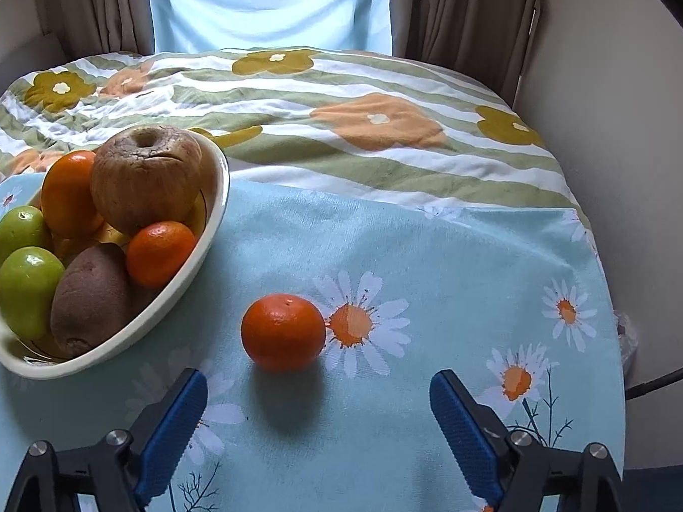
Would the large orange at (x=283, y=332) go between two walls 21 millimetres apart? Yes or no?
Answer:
No
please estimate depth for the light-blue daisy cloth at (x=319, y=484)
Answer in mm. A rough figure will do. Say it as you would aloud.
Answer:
One hundred sixteen millimetres
